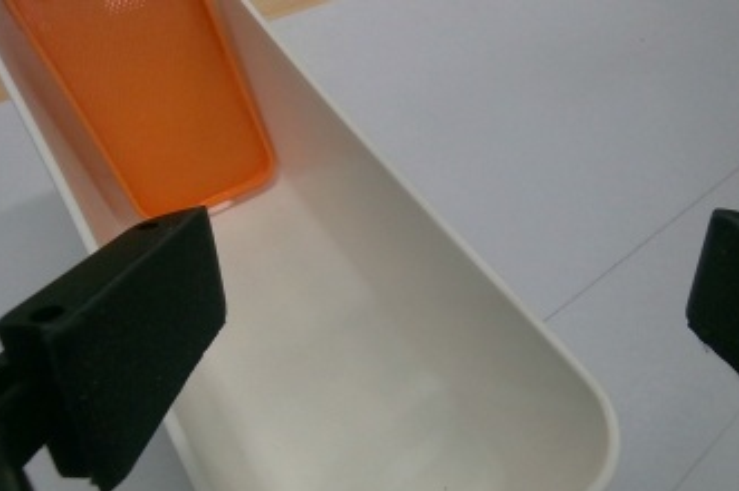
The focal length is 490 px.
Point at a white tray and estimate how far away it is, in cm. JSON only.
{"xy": [389, 411], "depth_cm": 21.4}
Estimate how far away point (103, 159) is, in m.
0.228
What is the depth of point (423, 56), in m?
0.356
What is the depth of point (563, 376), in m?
0.140
